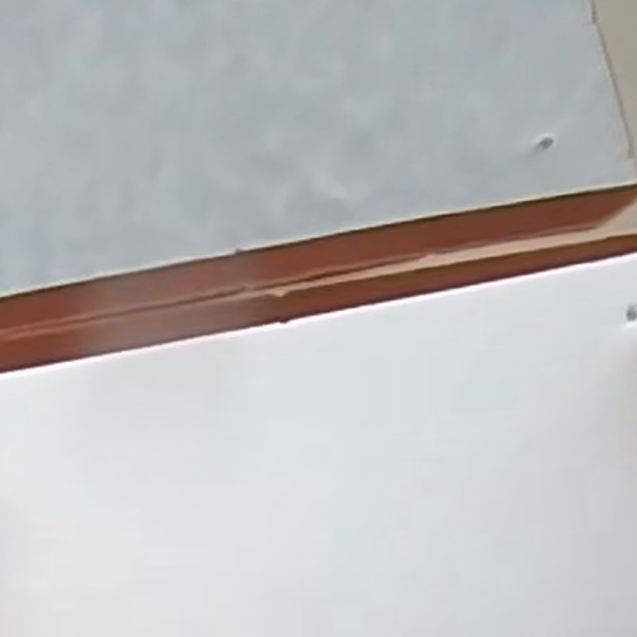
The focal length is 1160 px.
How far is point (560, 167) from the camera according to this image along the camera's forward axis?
1.217ft

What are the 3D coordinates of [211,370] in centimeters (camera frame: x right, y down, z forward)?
(-3.3, 1.6, 35.3)

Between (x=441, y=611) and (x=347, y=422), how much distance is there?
60 mm

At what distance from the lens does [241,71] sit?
0.364 meters

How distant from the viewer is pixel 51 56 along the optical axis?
14.17 inches

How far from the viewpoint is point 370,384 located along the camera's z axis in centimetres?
35.6

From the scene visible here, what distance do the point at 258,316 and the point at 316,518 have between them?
0.063 metres

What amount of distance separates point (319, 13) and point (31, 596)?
20.1 cm

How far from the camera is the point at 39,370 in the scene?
0.347 meters

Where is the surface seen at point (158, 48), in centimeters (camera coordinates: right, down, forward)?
(-5.1, -8.6, 36.4)

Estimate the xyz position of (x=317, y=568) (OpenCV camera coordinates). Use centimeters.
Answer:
(-0.1, 7.4, 34.5)

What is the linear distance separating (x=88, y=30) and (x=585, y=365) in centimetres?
18.5

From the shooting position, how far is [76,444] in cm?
34.2

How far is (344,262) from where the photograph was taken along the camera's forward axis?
0.359 metres

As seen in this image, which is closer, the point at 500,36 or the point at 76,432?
the point at 76,432

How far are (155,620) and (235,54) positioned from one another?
17.6 centimetres

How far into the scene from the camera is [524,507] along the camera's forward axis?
35.0 centimetres

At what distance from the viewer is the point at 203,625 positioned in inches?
13.34

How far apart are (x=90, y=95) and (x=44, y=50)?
21mm

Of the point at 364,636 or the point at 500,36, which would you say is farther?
the point at 500,36
